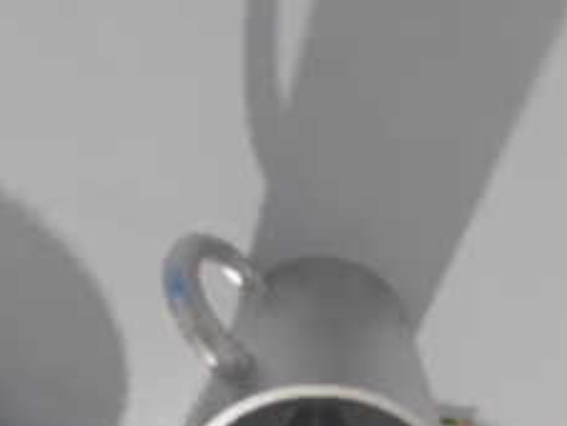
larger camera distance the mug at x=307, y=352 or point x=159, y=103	point x=159, y=103
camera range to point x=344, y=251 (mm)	196
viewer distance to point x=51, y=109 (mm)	189
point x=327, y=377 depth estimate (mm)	123
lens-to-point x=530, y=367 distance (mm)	205
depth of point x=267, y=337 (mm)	148
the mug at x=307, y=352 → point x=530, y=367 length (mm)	127
